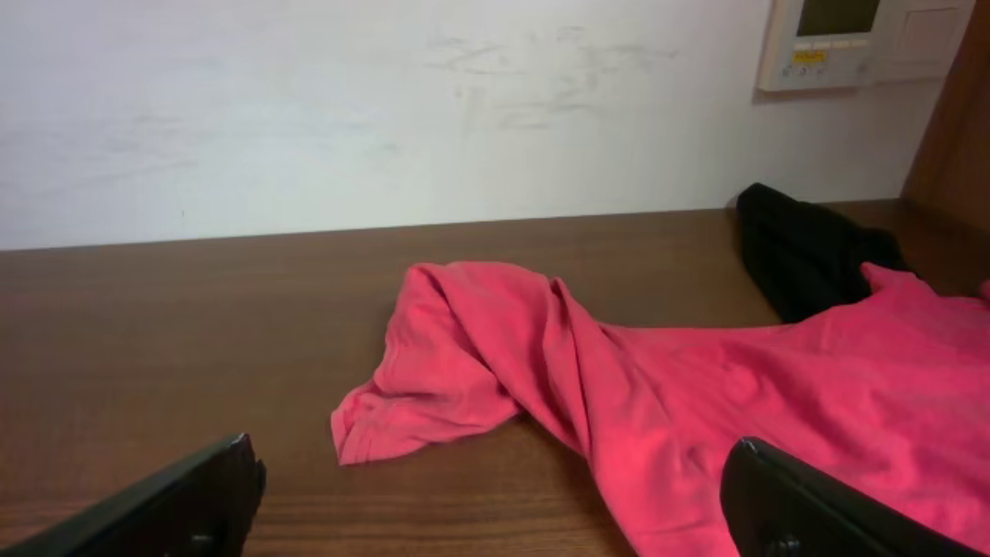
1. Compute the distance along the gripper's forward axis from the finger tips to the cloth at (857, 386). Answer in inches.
7.0 inches
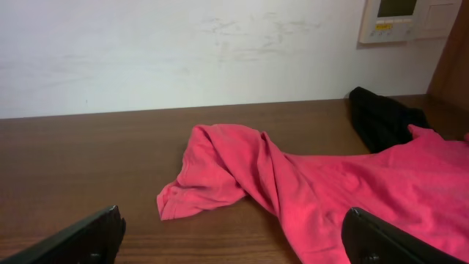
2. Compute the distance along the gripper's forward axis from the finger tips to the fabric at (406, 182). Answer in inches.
7.0 inches
